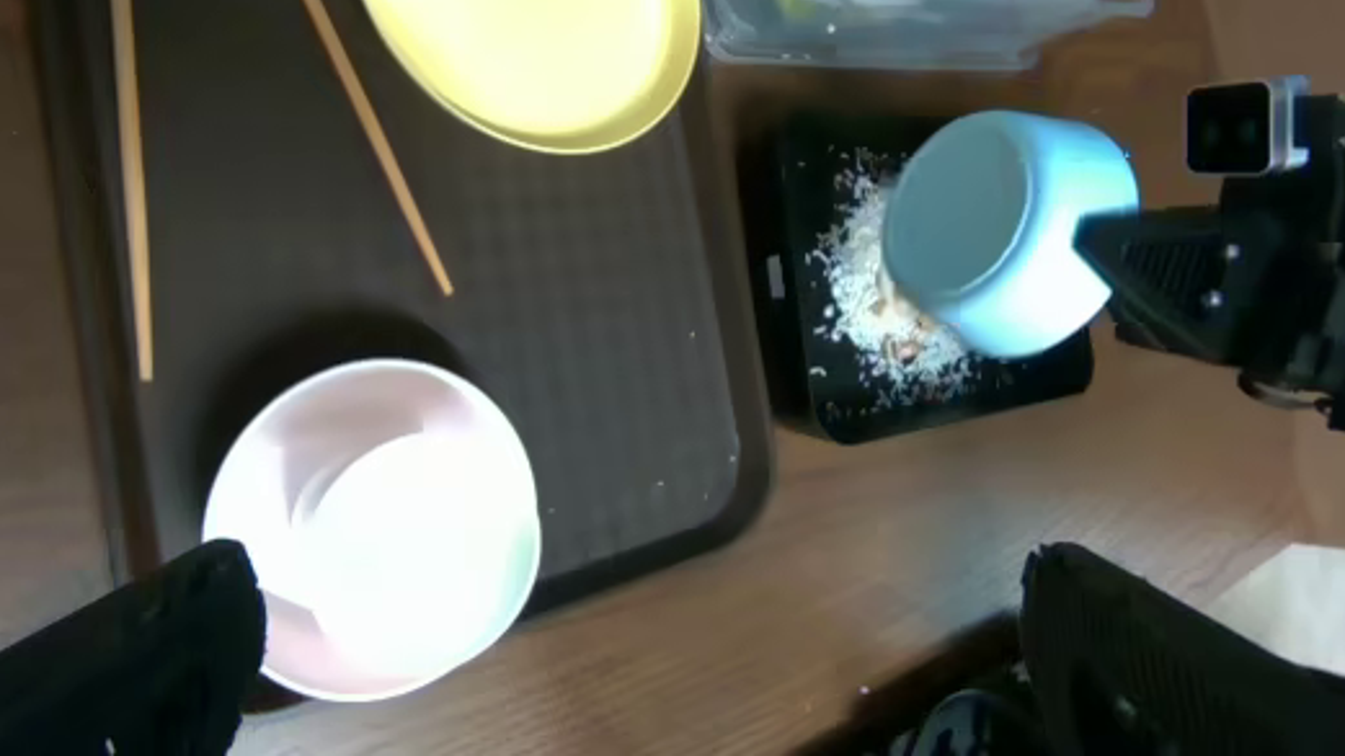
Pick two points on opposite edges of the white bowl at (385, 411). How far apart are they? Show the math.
Real size ≈ 12.3 cm
Opposite edges: (312, 377), (443, 672)
Size in pixels = √((443 - 312)² + (672 - 377)²) = 323 px
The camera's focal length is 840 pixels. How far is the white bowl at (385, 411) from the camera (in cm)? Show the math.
Distance = focal length × real size / size in pixels = 840 × 12.3 / 323 = 32.0 cm
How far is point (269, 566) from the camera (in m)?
0.314
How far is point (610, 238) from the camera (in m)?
0.423
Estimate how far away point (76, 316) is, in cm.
29.8
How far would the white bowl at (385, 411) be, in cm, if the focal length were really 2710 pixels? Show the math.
Distance = focal length × real size / size in pixels = 2710 × 12.3 / 323 = 103.2 cm
